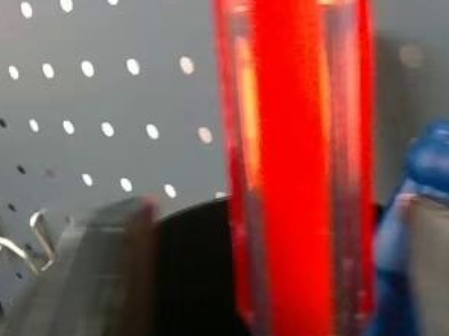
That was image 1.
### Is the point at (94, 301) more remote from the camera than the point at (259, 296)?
no

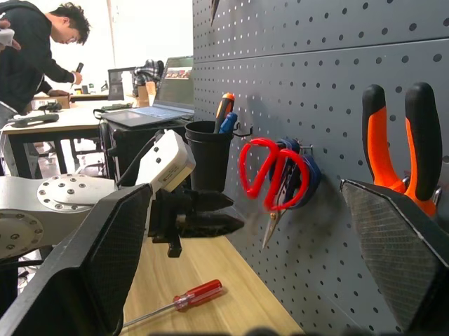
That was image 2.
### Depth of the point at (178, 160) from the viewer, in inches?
Looks like 9.9 inches.

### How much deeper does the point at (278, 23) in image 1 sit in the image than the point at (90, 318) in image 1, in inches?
The point at (278, 23) in image 1 is farther by 0.8 inches.

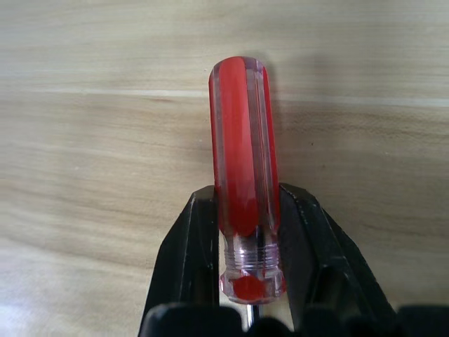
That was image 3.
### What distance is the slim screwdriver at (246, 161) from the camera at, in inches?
3.8 inches or so.

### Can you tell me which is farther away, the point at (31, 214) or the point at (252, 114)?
My answer is the point at (31, 214).

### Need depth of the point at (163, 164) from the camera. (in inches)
5.2 inches.

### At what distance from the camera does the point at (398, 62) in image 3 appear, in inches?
The point at (398, 62) in image 3 sits about 4.6 inches away.

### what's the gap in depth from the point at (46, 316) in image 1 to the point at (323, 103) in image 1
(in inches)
By about 0.8 inches.

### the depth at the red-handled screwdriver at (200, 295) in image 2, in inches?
17.9 inches from the camera.

